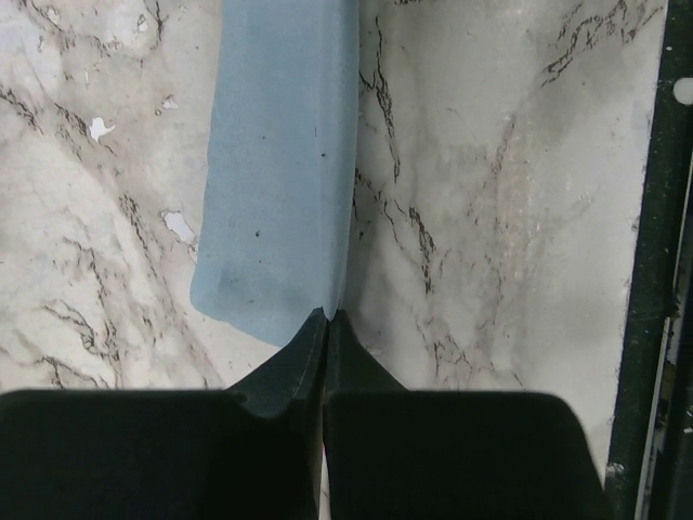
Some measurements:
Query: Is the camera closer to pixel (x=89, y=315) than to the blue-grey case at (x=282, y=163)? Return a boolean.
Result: False
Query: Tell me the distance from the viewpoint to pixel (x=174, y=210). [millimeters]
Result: Approx. 149 mm.
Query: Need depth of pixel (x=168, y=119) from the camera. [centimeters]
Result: Approx. 14.0 cm.
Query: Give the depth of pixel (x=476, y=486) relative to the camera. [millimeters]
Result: Approx. 29 mm.
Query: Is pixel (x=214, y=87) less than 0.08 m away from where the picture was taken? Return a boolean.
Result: False
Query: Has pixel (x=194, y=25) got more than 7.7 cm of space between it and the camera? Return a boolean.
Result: True
